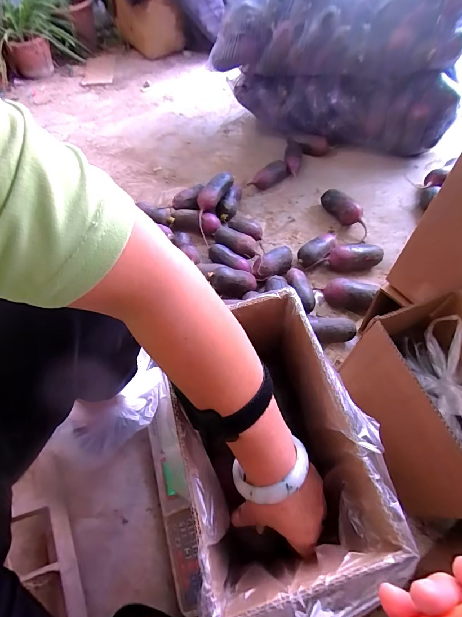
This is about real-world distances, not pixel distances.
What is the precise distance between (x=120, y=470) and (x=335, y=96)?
114.4cm

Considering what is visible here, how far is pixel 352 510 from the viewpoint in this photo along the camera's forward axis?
279 millimetres

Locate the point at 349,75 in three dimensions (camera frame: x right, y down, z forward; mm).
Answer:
(342, -670, 928)

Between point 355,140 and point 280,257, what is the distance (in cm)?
58.4

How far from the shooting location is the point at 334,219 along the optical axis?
0.90 m

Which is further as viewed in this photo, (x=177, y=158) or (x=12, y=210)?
(x=177, y=158)

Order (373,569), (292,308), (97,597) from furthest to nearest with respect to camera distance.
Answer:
1. (97,597)
2. (292,308)
3. (373,569)

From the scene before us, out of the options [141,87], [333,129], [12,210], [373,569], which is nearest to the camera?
[12,210]

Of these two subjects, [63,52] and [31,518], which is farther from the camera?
[63,52]

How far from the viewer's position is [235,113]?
47.35 inches

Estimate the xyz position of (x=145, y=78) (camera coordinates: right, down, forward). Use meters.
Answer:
(-0.384, -1.032, 1.449)

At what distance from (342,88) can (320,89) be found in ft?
0.21

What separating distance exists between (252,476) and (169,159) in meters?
1.10

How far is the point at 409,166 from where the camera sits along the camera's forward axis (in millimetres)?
1018

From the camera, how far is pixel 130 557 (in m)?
0.52

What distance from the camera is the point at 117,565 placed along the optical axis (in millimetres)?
511

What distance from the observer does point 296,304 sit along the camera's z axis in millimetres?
351

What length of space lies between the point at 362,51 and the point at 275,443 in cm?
103.1

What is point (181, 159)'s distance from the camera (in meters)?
1.11

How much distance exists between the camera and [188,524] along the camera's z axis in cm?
49.7

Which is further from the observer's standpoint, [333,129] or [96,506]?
[333,129]

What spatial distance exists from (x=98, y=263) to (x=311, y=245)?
70.9 cm

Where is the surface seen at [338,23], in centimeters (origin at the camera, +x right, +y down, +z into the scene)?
(28.5, -75.1, 85.1)
